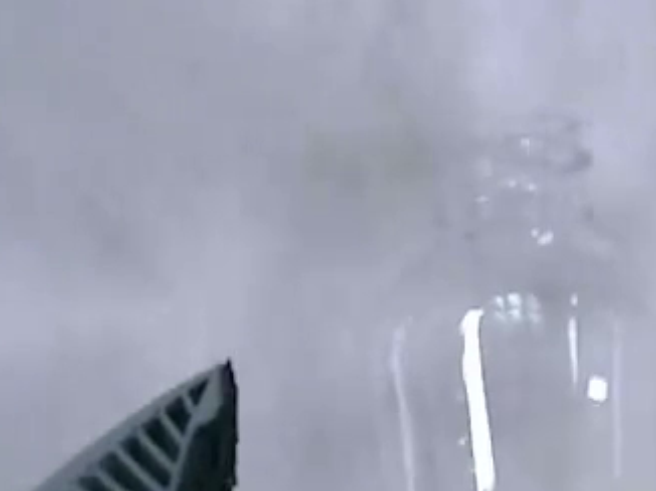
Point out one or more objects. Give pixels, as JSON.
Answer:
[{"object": "clear bottle", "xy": [518, 475]}]

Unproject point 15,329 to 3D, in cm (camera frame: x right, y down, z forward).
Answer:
(-5.0, 1.3, 14.5)

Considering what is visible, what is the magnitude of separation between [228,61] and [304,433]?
61 mm

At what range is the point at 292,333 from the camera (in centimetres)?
14.5

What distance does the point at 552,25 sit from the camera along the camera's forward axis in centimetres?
13.2

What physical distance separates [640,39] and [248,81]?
57mm

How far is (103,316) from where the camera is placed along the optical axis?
0.473ft

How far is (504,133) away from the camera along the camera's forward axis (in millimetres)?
136

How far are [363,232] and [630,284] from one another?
4.2 centimetres

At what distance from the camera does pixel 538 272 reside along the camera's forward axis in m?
0.142

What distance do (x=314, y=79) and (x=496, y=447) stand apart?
0.067 meters

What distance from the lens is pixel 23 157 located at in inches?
5.42

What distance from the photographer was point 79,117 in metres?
0.136

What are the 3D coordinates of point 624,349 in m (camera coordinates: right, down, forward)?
(0.047, 0.016, 0.145)

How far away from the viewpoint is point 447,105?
135mm
